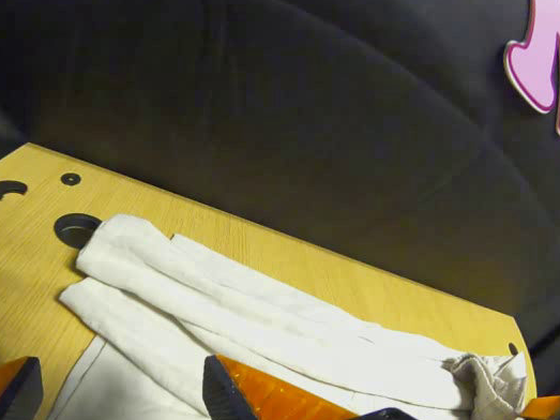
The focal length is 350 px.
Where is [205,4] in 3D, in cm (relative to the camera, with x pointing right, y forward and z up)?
(-3.8, 21.4, 17.5)

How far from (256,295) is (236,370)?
19.2 centimetres

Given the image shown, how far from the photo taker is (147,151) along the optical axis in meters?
0.317

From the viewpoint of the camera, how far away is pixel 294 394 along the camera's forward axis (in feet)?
0.371

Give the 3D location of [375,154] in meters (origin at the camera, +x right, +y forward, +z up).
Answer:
(0.099, 0.330, 0.058)

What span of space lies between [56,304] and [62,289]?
1.7 cm

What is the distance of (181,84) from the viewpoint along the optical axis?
263mm

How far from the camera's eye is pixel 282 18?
0.229 meters

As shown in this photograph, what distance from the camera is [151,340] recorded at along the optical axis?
0.219 metres

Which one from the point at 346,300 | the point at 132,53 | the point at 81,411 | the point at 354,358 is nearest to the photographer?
the point at 81,411

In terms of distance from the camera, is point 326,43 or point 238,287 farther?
point 238,287

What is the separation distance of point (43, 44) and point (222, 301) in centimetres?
30.1

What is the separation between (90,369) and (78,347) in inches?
0.85

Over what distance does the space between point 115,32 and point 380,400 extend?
0.440 meters

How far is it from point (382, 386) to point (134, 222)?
31.3cm

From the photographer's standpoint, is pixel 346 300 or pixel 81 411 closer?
pixel 81 411

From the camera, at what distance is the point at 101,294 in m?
0.224

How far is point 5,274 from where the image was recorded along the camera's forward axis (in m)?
0.194

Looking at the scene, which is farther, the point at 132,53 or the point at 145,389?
the point at 132,53

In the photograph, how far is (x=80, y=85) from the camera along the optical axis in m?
0.249

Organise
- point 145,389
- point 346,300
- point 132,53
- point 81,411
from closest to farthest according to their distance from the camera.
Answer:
1. point 81,411
2. point 145,389
3. point 132,53
4. point 346,300

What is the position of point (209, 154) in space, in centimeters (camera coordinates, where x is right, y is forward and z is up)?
(-6.7, 32.3, 6.1)

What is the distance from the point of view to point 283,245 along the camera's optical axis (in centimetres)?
40.8
